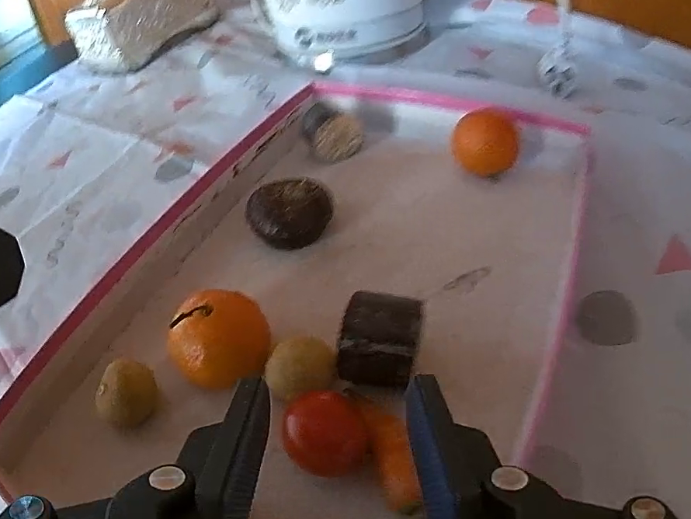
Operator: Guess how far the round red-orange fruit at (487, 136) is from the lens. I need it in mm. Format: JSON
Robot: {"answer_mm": 242}
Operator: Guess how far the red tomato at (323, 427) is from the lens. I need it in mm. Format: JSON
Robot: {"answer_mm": 144}
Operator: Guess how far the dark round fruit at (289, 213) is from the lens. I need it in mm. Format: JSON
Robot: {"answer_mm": 229}
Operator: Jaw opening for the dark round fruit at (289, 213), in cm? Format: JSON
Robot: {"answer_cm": 4.4}
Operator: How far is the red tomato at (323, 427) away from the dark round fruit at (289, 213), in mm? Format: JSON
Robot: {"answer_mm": 114}
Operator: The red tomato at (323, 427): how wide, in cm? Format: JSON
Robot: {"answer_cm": 2.7}
